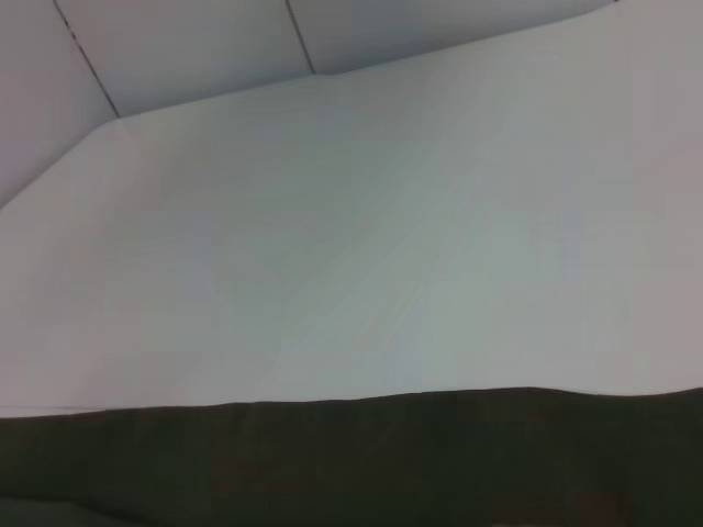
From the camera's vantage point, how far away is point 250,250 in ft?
1.934

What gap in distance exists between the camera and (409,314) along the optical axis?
0.440 m

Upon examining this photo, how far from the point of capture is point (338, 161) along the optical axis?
2.236 ft

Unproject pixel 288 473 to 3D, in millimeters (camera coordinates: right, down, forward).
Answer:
(-38, 113, 363)

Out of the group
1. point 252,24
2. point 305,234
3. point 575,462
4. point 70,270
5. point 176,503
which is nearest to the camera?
point 575,462

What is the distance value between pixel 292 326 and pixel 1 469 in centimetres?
21.9

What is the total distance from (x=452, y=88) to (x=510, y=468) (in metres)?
0.514

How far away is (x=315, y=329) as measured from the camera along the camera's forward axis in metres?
0.461

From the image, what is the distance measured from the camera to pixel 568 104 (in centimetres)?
61.1

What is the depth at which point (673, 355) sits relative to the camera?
1.121 ft

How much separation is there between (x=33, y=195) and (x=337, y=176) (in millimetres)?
517

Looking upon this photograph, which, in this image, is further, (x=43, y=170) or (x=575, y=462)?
(x=43, y=170)

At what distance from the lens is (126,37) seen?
1.016 meters

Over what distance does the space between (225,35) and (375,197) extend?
49.8cm

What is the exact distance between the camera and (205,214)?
0.685 meters

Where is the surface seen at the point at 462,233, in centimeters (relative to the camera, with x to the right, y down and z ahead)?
(7.8, -2.4, 49.8)

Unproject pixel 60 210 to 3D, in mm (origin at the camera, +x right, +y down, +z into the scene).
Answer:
(-376, -70, 849)

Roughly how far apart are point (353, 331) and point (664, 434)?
0.203 meters

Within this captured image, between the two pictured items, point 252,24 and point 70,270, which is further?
point 252,24

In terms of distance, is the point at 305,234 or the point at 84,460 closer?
the point at 84,460

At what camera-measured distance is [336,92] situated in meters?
0.858

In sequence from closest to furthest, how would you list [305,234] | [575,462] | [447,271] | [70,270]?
1. [575,462]
2. [447,271]
3. [305,234]
4. [70,270]

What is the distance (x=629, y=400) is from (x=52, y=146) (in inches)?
37.64
